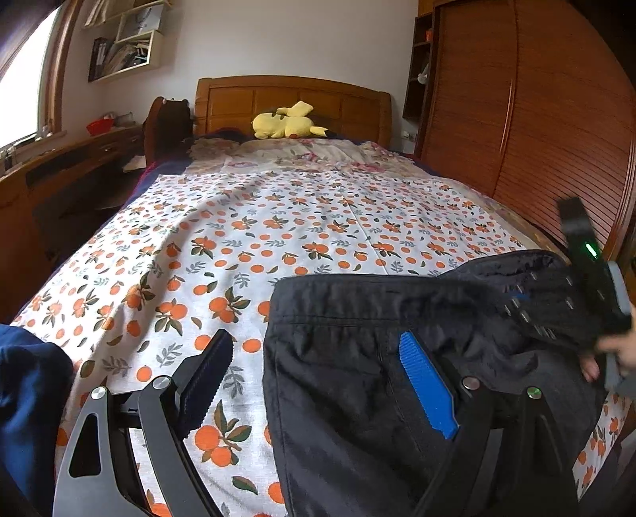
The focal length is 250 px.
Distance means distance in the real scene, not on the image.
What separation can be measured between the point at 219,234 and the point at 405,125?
201.9 cm

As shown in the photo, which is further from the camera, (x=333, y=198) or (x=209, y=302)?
(x=333, y=198)

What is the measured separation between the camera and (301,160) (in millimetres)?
1123

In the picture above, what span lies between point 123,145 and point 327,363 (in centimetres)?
175.1

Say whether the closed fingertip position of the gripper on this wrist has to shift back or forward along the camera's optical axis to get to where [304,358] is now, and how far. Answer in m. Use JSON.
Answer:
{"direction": "forward", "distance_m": 0.071}

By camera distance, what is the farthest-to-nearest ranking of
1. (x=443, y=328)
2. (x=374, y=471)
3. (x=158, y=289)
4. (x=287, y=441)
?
(x=158, y=289)
(x=443, y=328)
(x=287, y=441)
(x=374, y=471)

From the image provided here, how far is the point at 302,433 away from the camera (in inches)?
5.75

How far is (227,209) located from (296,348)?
0.433 metres

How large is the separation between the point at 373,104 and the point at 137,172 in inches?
67.08

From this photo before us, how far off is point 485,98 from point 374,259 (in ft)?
4.173

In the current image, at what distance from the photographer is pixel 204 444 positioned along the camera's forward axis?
157 millimetres

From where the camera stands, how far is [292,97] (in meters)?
1.432

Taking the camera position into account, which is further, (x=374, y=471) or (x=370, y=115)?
(x=370, y=115)

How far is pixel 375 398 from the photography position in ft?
0.585

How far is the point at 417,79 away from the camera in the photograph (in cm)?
130.9

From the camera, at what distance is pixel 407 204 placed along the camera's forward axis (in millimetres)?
734

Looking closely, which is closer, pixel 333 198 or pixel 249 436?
pixel 249 436

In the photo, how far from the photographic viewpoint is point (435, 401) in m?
0.072

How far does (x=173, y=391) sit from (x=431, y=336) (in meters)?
0.241

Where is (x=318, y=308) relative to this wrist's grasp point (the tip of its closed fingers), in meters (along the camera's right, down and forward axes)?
(0.001, 0.005, 0.108)

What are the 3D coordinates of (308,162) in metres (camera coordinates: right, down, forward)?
(-0.041, -0.504, 1.103)

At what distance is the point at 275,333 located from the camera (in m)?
0.222

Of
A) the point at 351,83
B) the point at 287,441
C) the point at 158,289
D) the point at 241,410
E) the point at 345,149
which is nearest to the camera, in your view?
the point at 287,441

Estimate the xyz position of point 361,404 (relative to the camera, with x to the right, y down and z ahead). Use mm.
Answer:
(36, 110, 173)

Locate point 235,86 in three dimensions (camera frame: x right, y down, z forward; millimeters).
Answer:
(-575, -1271, 1308)

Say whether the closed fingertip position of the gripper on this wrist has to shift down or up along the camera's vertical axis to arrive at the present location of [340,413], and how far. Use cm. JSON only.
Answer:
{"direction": "down", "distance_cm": 7.8}

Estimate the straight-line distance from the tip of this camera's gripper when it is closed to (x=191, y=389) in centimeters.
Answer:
7.6
